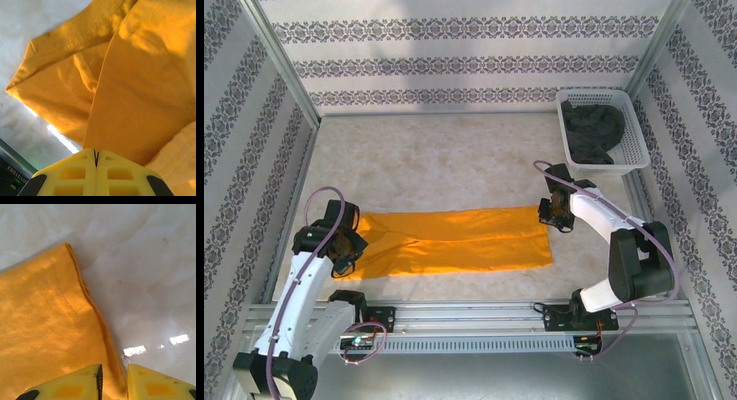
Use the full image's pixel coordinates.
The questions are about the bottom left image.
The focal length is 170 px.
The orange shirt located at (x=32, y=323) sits 7.4 cm from the gripper's fingertips.
